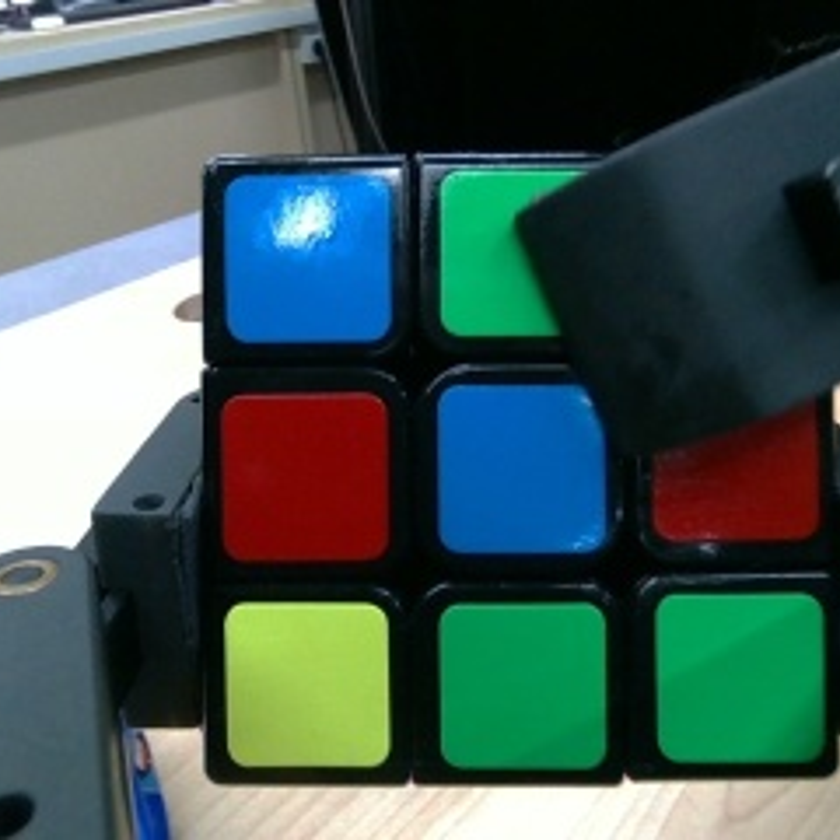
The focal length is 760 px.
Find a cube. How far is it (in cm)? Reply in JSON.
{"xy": [505, 474], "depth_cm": 7.1}
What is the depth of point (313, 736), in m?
0.073
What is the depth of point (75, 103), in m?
1.489
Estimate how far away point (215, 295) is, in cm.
7.1
